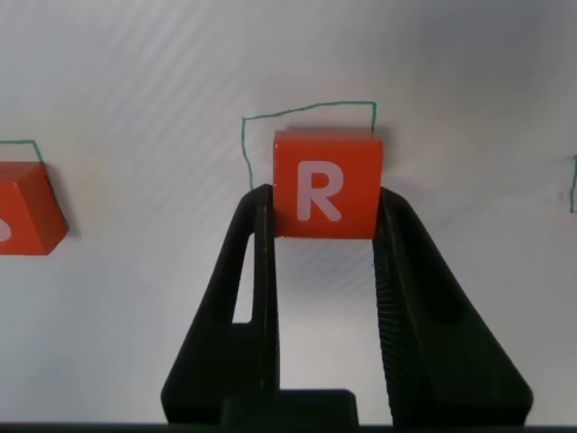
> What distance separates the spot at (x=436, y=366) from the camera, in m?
0.069 meters, roughly.
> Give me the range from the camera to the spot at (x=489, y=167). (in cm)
It's about 12.9 centimeters away.
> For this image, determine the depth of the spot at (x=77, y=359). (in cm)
About 18.1 centimeters from the camera.
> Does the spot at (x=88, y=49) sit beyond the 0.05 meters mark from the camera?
Yes
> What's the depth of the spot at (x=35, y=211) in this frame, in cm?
Its depth is about 12.7 centimeters.
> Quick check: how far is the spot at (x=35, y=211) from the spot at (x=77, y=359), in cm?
Just about 8.9 centimeters.
